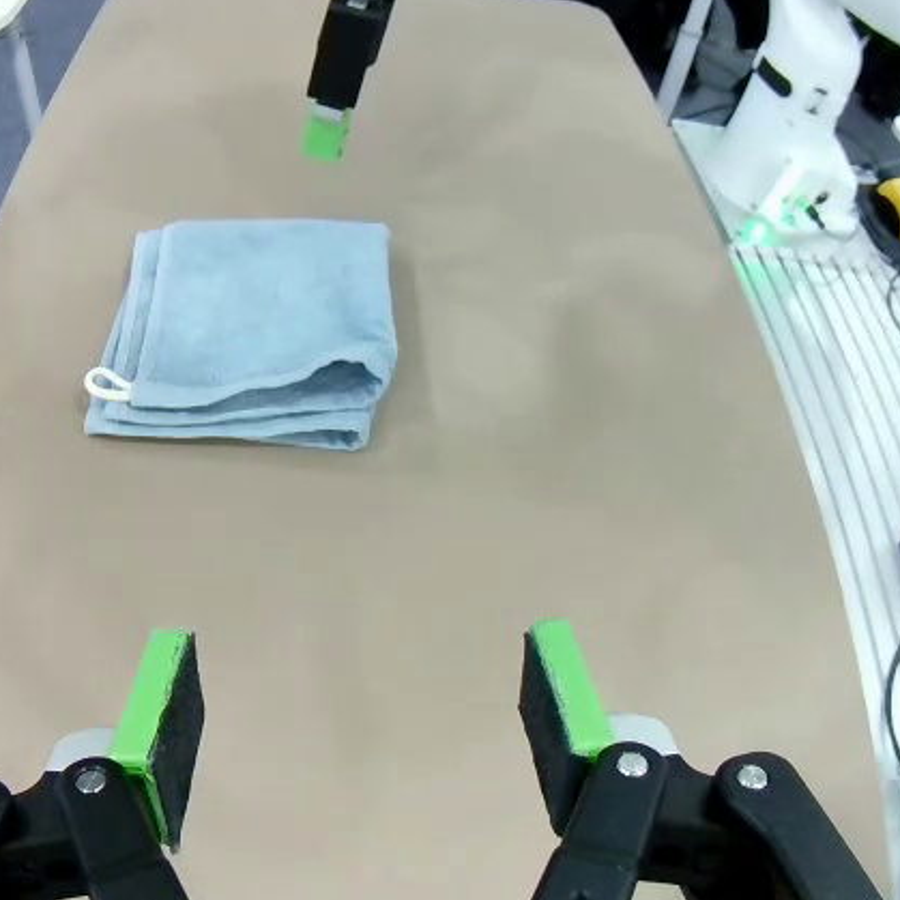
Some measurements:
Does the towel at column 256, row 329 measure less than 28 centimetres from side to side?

Yes

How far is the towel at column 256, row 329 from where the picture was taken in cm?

Around 50.6 centimetres

